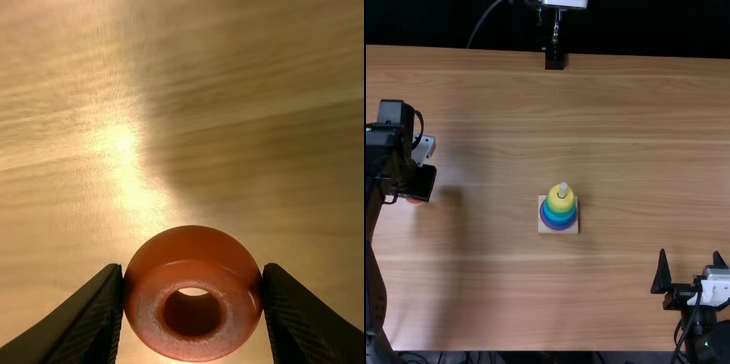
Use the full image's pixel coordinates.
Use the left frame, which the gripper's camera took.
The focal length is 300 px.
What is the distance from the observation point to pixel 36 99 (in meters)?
0.120

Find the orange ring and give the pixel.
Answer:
[192,254]

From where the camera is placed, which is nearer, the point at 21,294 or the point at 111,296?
the point at 111,296

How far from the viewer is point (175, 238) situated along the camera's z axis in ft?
0.282

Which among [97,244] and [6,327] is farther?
[6,327]

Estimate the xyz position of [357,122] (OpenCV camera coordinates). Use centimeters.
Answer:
(7.2, -2.4, 11.9)

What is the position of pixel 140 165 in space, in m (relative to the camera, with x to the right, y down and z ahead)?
(-0.018, -0.007, 0.130)

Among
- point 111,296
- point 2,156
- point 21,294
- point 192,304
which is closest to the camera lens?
point 111,296

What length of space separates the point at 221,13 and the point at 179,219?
0.087m

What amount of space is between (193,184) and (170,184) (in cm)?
1.0

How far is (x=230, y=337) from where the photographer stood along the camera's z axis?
3.35 inches

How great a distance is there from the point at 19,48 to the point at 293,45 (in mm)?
103

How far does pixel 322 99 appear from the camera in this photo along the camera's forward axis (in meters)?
0.116

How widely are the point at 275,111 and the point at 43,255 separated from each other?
13.0 cm

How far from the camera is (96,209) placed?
139mm

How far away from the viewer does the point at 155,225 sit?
0.142 m

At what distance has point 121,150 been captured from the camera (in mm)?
127

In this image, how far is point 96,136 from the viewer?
0.411 ft
